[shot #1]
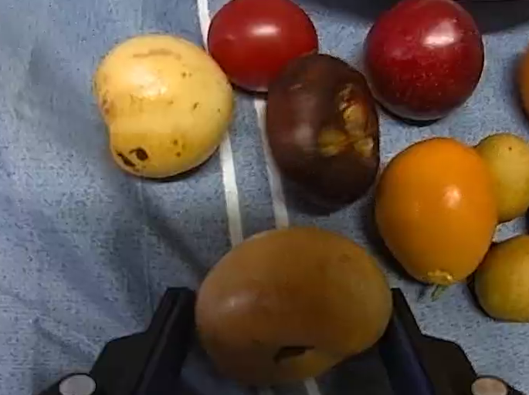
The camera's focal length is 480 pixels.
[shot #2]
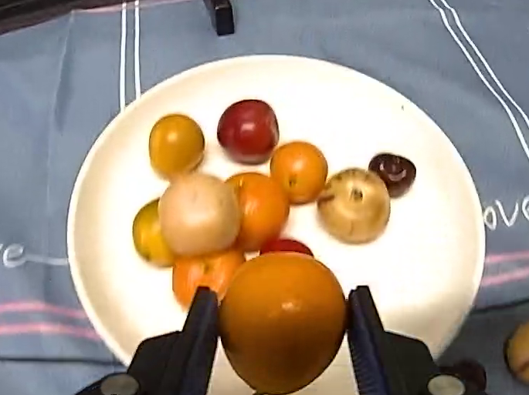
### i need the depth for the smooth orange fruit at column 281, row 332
4.2 inches.

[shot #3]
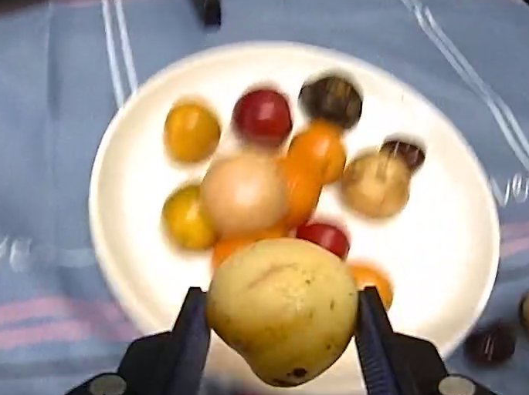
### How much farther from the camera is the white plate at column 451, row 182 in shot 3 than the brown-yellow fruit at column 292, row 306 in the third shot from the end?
9.0 inches.

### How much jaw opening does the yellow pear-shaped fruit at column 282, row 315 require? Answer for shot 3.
1.4 inches.

